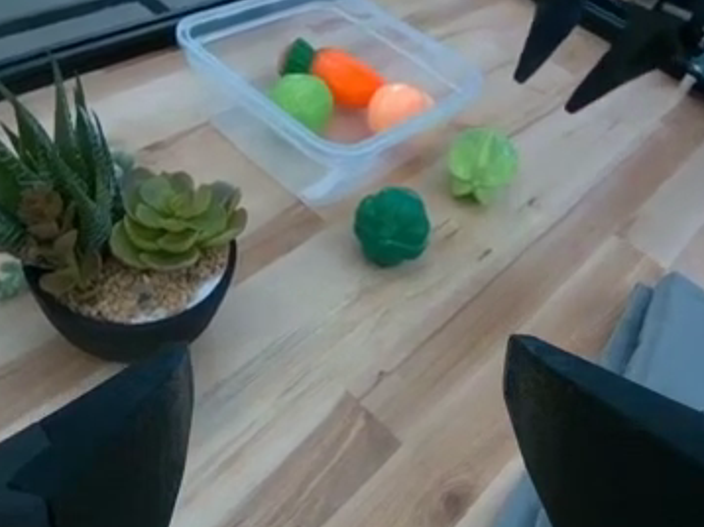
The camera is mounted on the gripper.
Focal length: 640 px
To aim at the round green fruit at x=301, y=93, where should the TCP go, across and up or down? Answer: left: 0.001 m; up: 0.009 m
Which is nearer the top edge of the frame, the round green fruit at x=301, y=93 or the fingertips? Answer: the round green fruit at x=301, y=93
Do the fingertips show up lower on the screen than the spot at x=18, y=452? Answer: no
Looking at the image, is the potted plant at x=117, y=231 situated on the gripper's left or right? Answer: left
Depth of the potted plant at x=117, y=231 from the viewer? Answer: 0.292 m
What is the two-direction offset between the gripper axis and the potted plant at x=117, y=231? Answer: left: 0.089 m; down: 0.033 m
